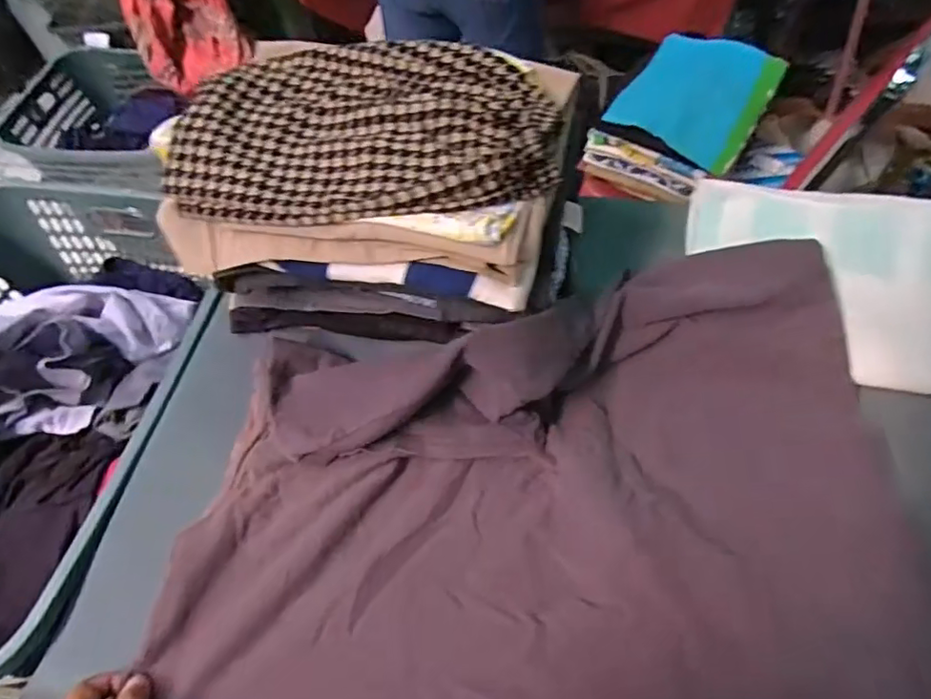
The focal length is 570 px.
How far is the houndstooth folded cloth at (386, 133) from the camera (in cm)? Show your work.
Opposite edges: (168, 148), (562, 116)
Physical span ≈ 32.4 cm
Span in the image = √((562 - 168)² + (148 - 116)²) = 395 px
Distance = focal length × physical span / span in the image = 570 × 32.4 / 395 = 46.8 cm
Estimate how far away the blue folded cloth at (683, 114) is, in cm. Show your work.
Opposite edges: (623, 88), (744, 146)
Physical span ≈ 25.0 cm
Span in the image = √((744 - 623)² + (146 - 88)²) = 134 px
Distance = focal length × physical span / span in the image = 570 × 25.0 / 134 = 106.3 cm
